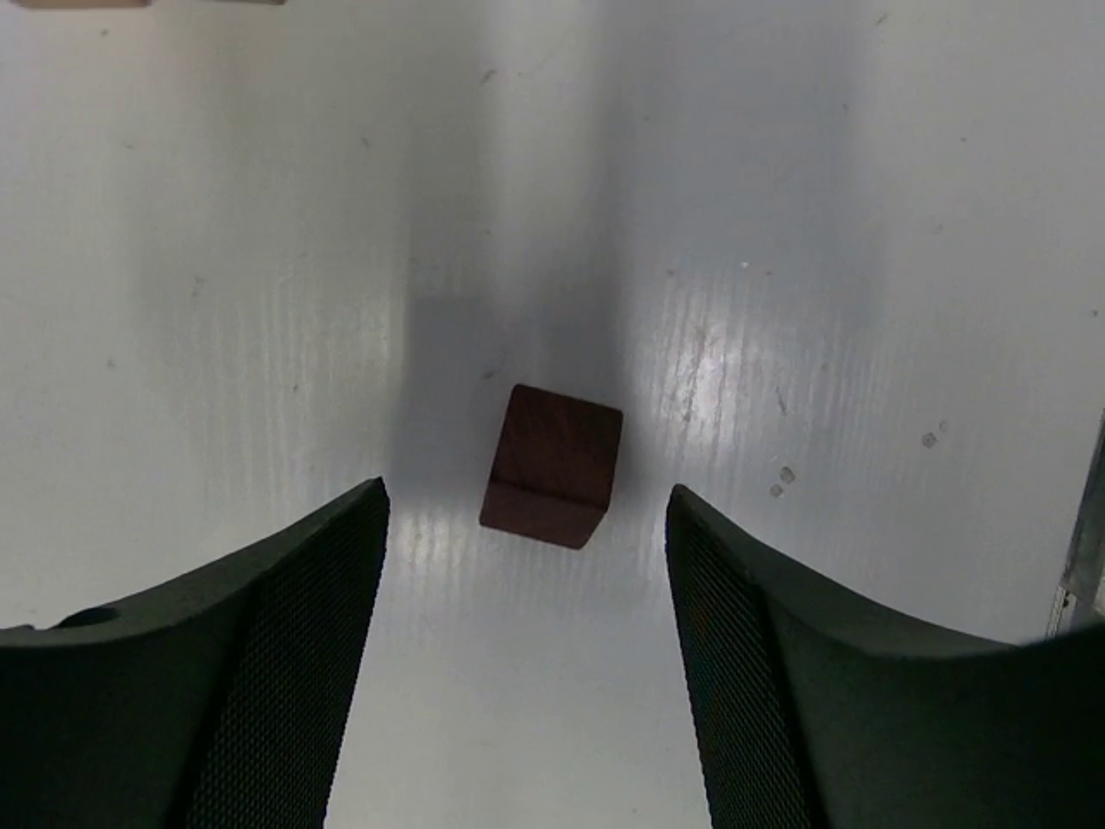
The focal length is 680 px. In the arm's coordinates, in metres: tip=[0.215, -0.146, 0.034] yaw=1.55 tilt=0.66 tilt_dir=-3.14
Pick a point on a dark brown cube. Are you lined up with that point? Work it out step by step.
Dark brown cube: pixel (549, 484)
Going straight down, the gripper lands at: (528, 470)
Error right in the picture ≈ 0.005 m
Error up in the picture ≈ -0.003 m
Picture right, in the arm's axes = (cos(yaw), sin(yaw)) = (cos(1.55), sin(1.55)) = (0.021, 1.000)
Picture up, in the arm's axes = (-sin(yaw), cos(yaw)) = (-1.000, 0.021)
Move = error right × picture right + error up × picture up = 0.005 × (0.021, 1.000) + (-0.003) × (-1.000, 0.021) = (0.003, 0.005) m
New position = tip + move = (0.215, -0.146) + (0.003, 0.005) = (0.218, -0.141) m
Length of the move = √(0.003² + 0.005²) = 0.006 m
Lined up (within 0.02 m)? 0.006 < 0.02, so yes
